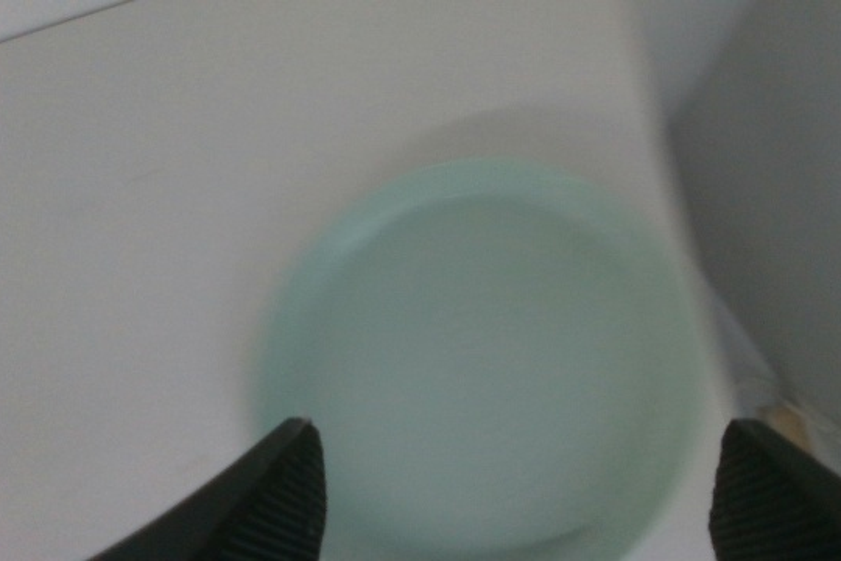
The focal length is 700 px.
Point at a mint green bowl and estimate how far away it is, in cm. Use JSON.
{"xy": [483, 352], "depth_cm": 30.9}
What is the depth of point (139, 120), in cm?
33.8
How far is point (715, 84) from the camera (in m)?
0.560
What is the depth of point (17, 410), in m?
0.324
